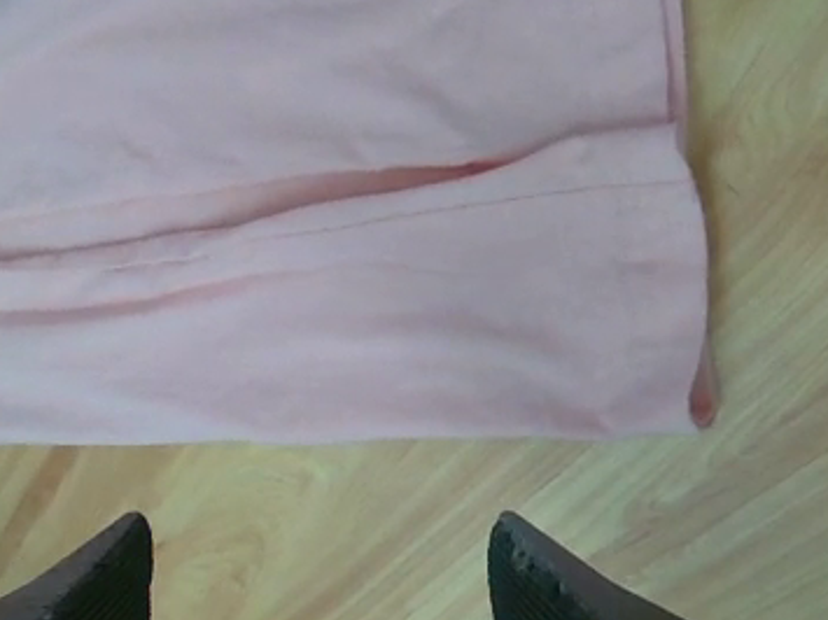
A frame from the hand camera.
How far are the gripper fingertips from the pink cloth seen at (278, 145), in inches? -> 8.2 inches
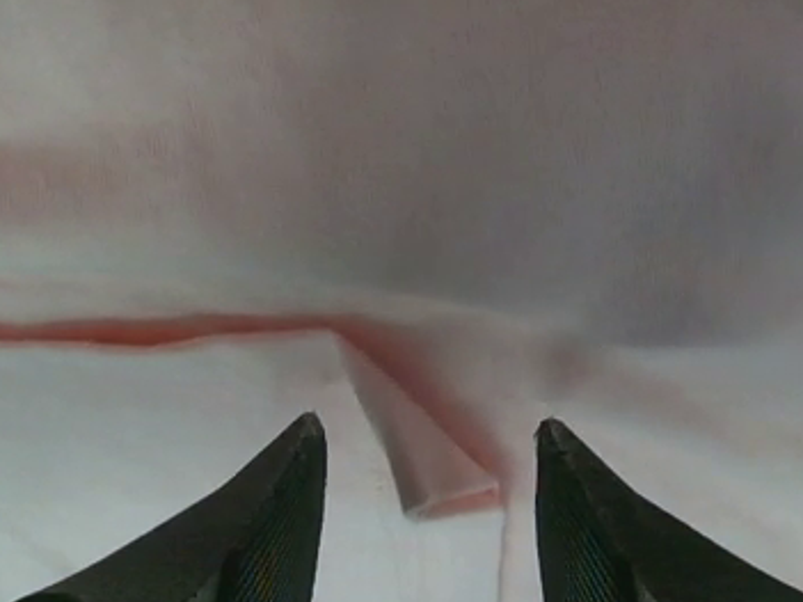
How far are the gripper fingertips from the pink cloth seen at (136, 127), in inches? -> 2.6 inches
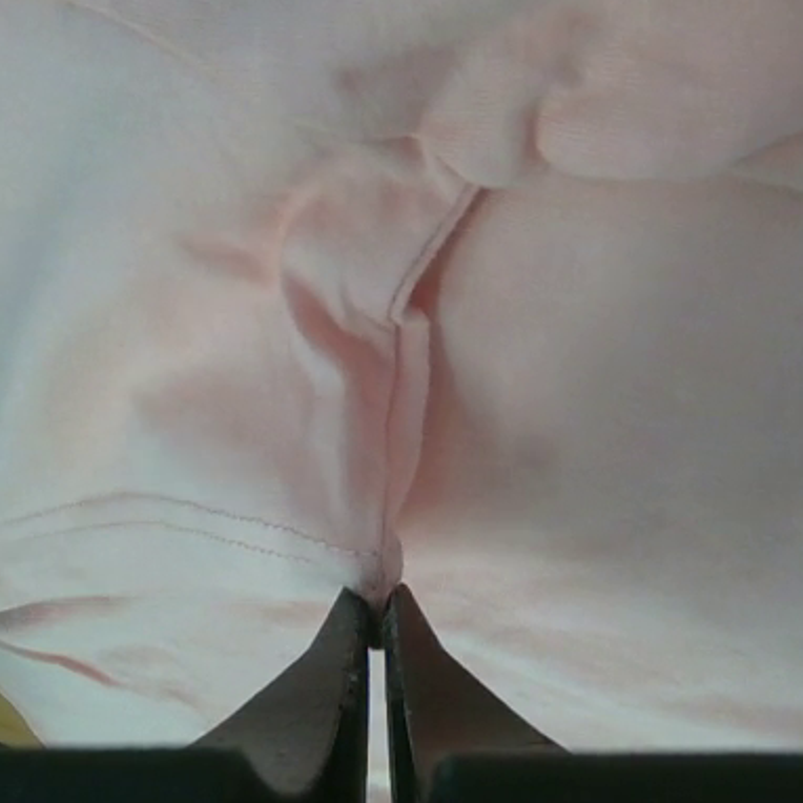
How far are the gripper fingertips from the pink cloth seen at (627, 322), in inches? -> 2.6 inches
